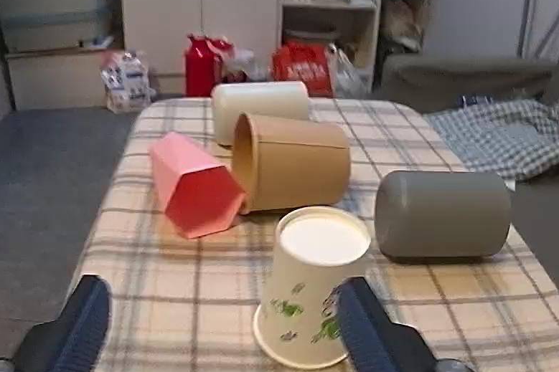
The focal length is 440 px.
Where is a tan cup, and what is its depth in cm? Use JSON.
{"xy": [288, 163], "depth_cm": 35.3}
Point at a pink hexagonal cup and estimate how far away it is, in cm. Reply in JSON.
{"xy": [201, 199], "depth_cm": 35.3}
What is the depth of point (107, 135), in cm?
171.7
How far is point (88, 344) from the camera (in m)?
0.093
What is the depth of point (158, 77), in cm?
201.3
